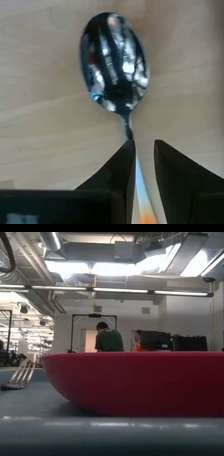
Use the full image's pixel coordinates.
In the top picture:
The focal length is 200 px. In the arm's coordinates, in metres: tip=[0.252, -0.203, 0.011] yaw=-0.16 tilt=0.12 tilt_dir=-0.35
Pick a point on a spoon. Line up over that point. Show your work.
Spoon: at (115, 62)
Going straight down, the gripper lands at: (131, 123)
Offset right in the picture ≈ -0.012 m
Offset up in the picture ≈ 0.045 m
Picture right, in the arm's axes = (cos(yaw), sin(yaw)) = (cos(-0.16), sin(-0.16)) = (0.987, -0.159)
Picture up, in the arm's axes = (-sin(yaw), cos(yaw)) = (0.159, 0.987)
Move = offset right × picture right + offset up × picture up = -0.012 × (0.987, -0.159) + 0.045 × (0.159, 0.987) = (-0.005, 0.046) m
New position = tip + move = (0.252, -0.203) + (-0.005, 0.046) = (0.247, -0.157) m
Distance to move = √((-0.005)² + 0.046²) = 0.046 m
Lined up before moving (within 0.02 m)? 0.046 ≥ 0.02, so no
